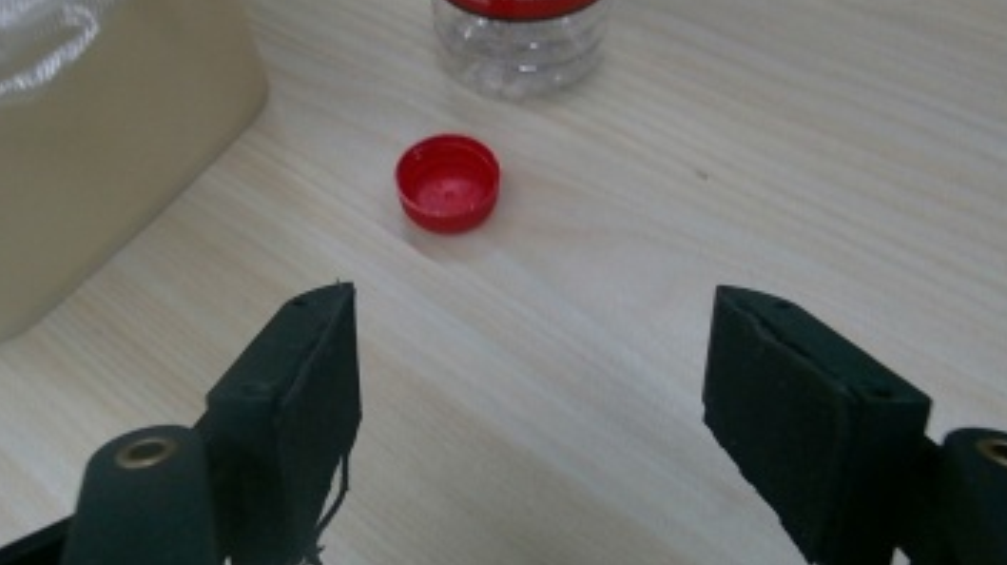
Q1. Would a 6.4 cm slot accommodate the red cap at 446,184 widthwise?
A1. Yes.

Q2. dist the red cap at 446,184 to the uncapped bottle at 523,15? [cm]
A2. 5.7 cm.

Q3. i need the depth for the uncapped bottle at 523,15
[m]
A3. 0.189 m.

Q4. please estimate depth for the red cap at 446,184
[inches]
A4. 8.0 in.

